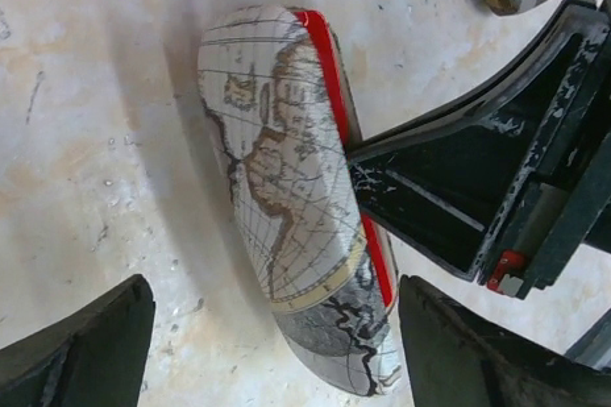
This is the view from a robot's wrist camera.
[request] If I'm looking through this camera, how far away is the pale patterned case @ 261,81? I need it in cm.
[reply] 18.0 cm
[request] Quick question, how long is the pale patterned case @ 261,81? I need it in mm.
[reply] 149 mm
